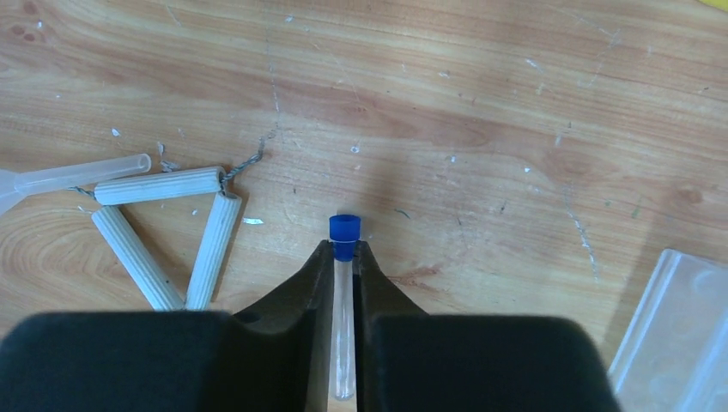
What distance is there between the surface at column 345, row 42 and the surface at column 603, row 200? I'd say 4.7 inches.
distance camera the surface at column 603, row 200 The surface at column 603, row 200 sits about 5.7 inches away.
How far away from the viewer does the surface at column 615, row 268 sit? It's roughly 5.9 inches from the lens.
